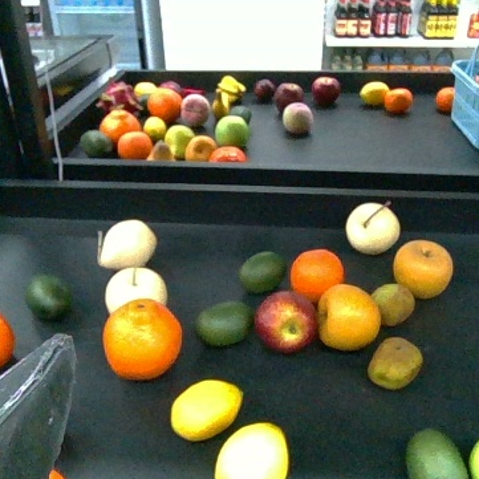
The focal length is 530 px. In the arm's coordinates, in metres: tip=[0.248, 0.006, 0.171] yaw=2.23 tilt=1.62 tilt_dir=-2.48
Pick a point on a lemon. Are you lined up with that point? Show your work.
Lemon: pixel (252, 462)
Spot straight below the gripper: below the picture
Gap right in the picture ≈ -0.023 m
Gap up in the picture ≈ 0.271 m
Picture right, in the arm's axes = (cos(yaw), sin(yaw)) = (cos(2.23), sin(2.23)) = (-0.612, 0.790)
Picture up, in the arm's axes = (-sin(yaw), cos(yaw)) = (-0.790, -0.612)
Move = gap right · picture right + gap up · picture up = -0.023 · (-0.612, 0.790) + 0.271 · (-0.790, -0.612) = (-0.200, -0.184) m
New position = tip + move = (0.248, 0.006) + (-0.200, -0.184) = (0.048, -0.178) m
Length of the move = √((-0.200)² + (-0.184)²) = 0.272 m
Lined up (within 0.02 m)? 0.272 ≥ 0.02, so no
